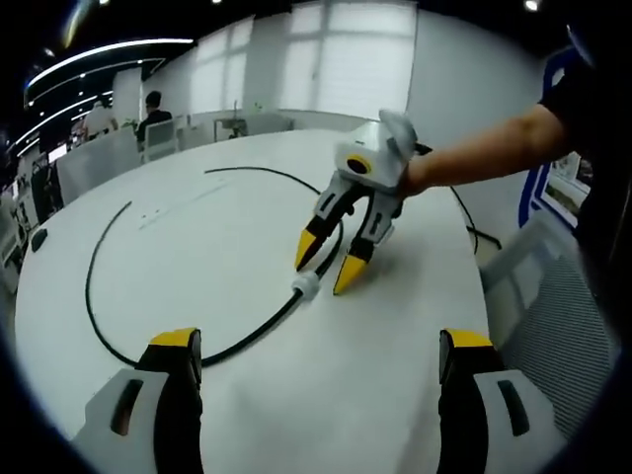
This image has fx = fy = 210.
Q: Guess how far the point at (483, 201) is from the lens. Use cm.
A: 177.4 cm
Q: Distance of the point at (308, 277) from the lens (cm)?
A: 22.9 cm
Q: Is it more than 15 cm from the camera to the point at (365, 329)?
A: yes
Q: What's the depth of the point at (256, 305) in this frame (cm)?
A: 20.8 cm
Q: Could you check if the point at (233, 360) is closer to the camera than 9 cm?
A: no
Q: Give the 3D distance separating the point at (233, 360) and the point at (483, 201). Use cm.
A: 256.0 cm
